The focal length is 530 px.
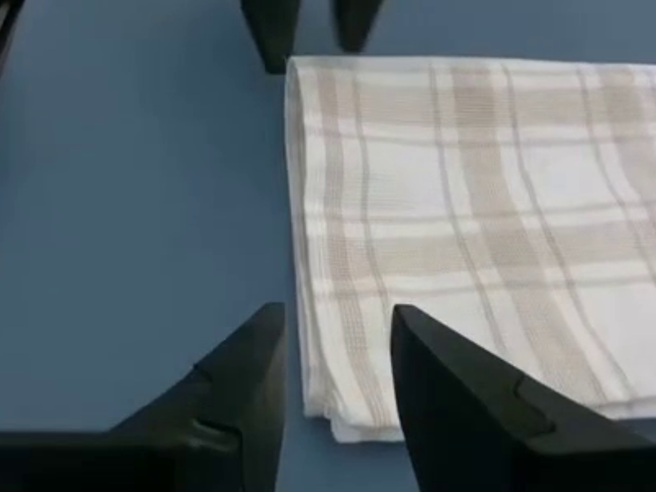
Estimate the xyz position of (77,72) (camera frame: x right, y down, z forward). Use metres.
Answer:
(-0.136, -0.094, 0.276)

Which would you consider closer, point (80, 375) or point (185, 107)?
point (80, 375)

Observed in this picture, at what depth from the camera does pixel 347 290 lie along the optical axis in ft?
0.67

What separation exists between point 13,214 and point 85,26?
135 millimetres

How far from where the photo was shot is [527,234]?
0.22 meters

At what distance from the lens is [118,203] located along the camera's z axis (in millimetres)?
234

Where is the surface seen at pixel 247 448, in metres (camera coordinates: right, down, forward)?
(-0.009, 0.023, 0.060)

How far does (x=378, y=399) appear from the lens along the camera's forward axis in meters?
0.18

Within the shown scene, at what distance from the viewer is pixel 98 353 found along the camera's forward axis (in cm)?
19.6

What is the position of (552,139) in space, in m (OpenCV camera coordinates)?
(0.103, -0.049, 0.252)

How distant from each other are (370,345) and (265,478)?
0.401ft

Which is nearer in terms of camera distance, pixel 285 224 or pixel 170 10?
pixel 285 224

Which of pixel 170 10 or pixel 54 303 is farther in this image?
pixel 170 10

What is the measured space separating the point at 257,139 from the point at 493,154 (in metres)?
0.11

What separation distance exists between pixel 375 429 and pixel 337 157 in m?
0.11

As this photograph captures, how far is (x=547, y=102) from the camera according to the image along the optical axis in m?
0.26

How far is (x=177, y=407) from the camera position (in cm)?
6.3

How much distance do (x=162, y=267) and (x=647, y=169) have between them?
0.721 feet

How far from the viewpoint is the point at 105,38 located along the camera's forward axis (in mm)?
292

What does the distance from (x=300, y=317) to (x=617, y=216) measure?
0.14m

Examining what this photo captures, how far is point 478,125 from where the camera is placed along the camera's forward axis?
0.25m
